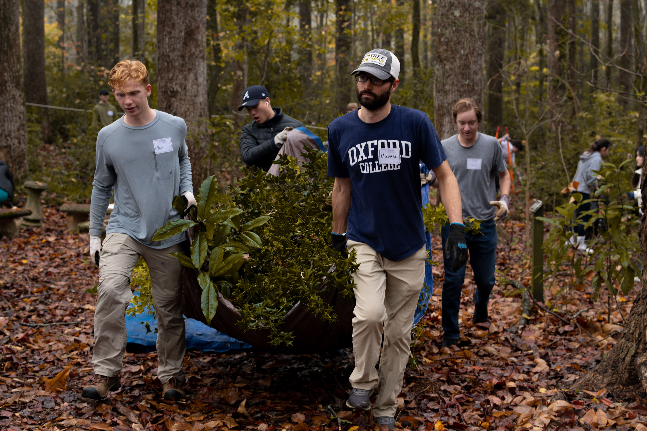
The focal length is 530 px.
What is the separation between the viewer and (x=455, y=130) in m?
7.31

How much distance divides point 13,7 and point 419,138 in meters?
9.46

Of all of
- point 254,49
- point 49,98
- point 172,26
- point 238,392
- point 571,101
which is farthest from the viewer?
point 49,98

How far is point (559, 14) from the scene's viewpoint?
47.4ft

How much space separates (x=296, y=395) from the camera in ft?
11.8

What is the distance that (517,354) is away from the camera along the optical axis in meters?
4.46

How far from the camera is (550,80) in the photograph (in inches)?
519

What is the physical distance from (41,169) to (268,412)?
10208mm

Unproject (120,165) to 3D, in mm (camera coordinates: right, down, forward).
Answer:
(-1264, -314, 3305)

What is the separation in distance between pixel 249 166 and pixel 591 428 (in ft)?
10.7

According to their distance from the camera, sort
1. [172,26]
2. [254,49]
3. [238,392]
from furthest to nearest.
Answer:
[254,49] > [172,26] > [238,392]

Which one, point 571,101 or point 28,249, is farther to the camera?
point 571,101

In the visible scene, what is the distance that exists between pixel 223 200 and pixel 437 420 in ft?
6.42

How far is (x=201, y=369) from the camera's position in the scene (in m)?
4.04

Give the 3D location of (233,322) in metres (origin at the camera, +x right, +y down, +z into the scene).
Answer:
(-0.55, 0.65, 3.23)

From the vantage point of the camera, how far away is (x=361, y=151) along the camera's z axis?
2980mm

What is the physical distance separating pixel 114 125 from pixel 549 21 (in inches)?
567

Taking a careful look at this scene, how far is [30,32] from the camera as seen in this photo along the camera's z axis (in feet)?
47.7

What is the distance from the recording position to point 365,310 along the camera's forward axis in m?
2.92

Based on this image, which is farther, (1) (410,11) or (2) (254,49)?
(1) (410,11)

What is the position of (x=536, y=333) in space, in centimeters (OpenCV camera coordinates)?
(199, 110, 495)

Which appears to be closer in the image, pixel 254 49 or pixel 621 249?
pixel 621 249

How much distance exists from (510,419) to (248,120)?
11.1 meters
